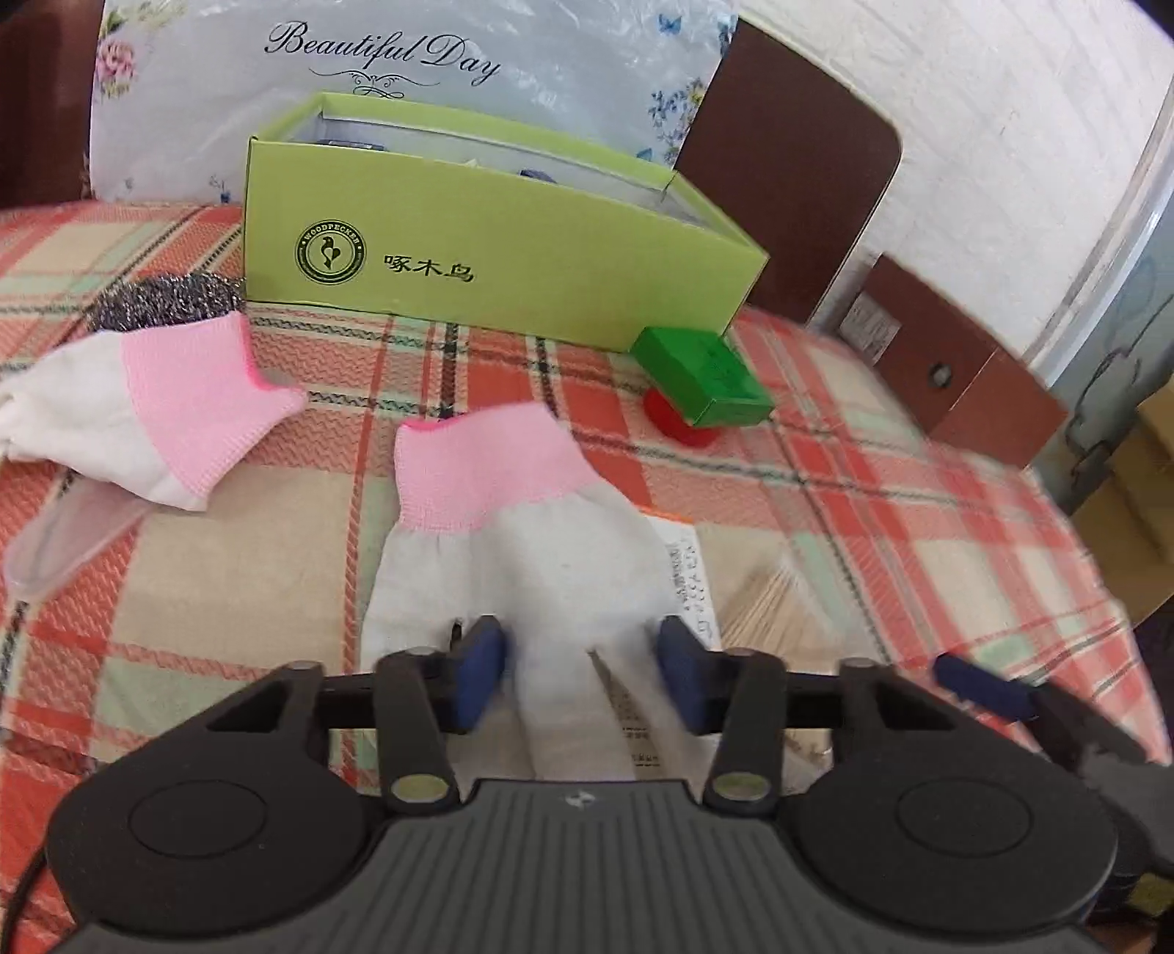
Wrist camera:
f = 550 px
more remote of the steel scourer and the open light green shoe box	The open light green shoe box.
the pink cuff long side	6.7 centimetres.
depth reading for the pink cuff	18.9 centimetres.
